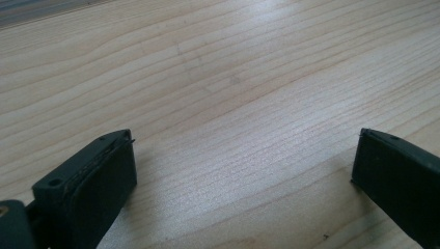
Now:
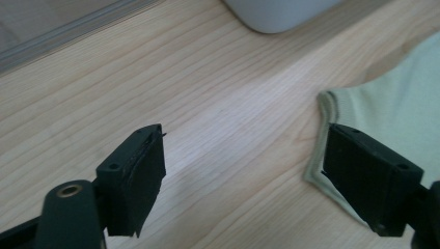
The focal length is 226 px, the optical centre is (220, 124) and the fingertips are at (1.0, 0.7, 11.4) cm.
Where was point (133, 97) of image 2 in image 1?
[273, 29]
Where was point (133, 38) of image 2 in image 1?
out of view
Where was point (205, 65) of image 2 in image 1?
[358, 10]
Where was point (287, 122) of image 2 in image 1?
out of view
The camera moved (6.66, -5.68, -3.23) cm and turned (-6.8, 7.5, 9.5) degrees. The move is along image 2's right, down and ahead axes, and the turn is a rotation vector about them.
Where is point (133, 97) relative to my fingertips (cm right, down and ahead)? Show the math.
In image 1: (273, 29)
Lens distortion: small
With the camera's turn undone = (273, 29) rotated by (6.8, -7.5, -9.5) degrees = (226, -8)
Parallax in y = -8 - 97 = -105 px
Pixels from centre = -8 - 124 = -132 px
Depth = (focal length * move down - pixels from centre * move ahead) / parallax = (226 * (-5.68) - (-132) * (-3.23)) / (-105) = (-1283.68 - 426.36) / (-105) = -1710.04 / (-105) = 16.3 cm
Right of the camera = (x - centre x) * depth / focal length = (133 - 220) * 16.3 / 226 = -6.3 cm
Down from the camera = (y - centre y) * depth / focal length = (97 - 124) * 16.3 / 226 = -1.9 cm
From the fingertips = (right, down, depth) - fingertips = (-6.3, -1.9, 16.3) - (1.0, 0.7, 11.4) = (-7.3, -2.6, 4.9) cm
Between the fingers? no
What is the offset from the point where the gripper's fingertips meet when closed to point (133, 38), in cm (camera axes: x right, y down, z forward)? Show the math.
In image 1: out of view, so can't triangulate
Estimated depth: about 18.0 cm
Right of the camera = (x - centre x) * depth / focal length = (133 - 220) * 18.0 / 226 = -6.9 cm
Down from the camera = (y - centre y) * depth / focal length = (38 - 124) * 18.0 / 226 = -6.8 cm
From the fingertips = (right, down, depth) - fingertips = (-6.9, -6.8, 18.0) - (1.0, 0.7, 11.4) = (-7.9, -7.5, 6.6) cm
Between the fingers? no
